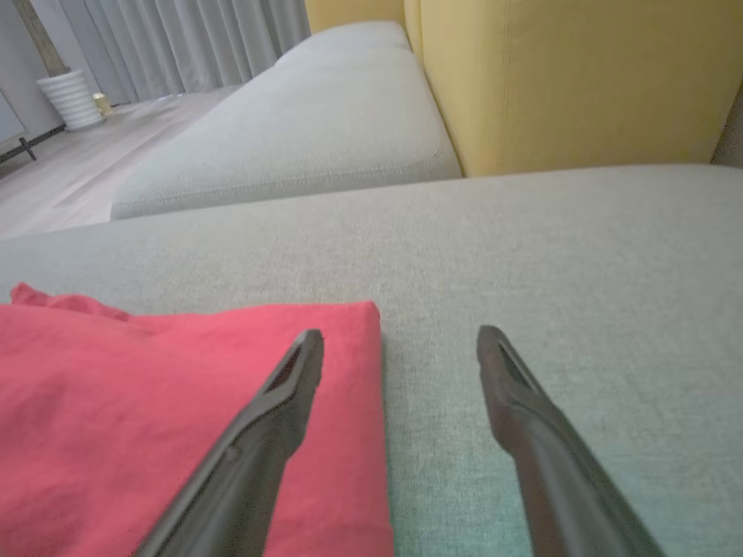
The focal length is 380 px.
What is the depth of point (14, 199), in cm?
173.2
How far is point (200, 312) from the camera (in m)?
0.245
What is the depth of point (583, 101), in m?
0.431
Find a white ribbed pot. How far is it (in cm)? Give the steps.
Location: (72, 96)
Opposite edges: (54, 108), (90, 91)
Apparent size = sqrt((90 - 54)**2 + (108 - 91)**2) = 40 px
True size ~ 27.8 cm
Depth = focal length * true size / apparent size = 380 * 27.8 / 40 = 264.1 cm
